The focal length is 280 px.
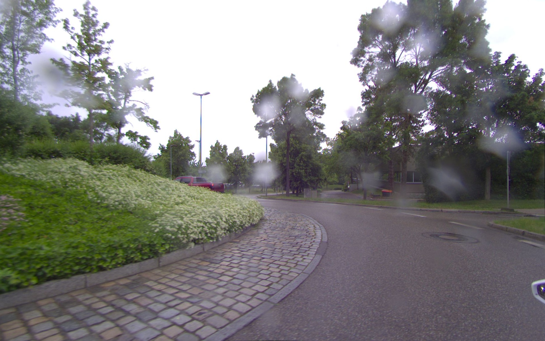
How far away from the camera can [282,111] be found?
22.0 m

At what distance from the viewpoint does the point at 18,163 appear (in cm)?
621

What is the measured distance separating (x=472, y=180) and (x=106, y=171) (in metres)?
25.6

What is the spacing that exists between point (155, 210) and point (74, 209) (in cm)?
131

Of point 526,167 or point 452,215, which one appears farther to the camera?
point 526,167

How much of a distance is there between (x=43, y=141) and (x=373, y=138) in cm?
2149

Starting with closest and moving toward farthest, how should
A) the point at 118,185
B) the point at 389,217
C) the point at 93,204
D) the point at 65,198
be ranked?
the point at 65,198, the point at 93,204, the point at 118,185, the point at 389,217

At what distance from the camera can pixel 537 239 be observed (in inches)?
272

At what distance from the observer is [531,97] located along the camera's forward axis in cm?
1829

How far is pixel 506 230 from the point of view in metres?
8.16

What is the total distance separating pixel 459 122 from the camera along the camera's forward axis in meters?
23.3

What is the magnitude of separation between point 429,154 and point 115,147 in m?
22.2

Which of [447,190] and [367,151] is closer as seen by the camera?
[447,190]

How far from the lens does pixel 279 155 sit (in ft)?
108

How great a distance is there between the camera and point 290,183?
33.5m

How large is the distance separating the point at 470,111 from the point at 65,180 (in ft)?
75.0

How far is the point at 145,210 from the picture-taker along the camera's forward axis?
217 inches

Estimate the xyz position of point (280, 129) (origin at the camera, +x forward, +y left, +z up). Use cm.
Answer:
(2331, -47, 344)

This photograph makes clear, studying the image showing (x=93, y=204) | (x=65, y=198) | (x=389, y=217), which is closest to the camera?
(x=65, y=198)

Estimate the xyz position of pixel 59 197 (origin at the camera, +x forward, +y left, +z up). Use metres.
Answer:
(5.00, 3.85, -0.43)

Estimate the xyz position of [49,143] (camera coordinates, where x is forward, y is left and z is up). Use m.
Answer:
(9.64, 7.78, 0.96)

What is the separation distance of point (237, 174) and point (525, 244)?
178ft

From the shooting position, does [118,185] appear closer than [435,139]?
Yes
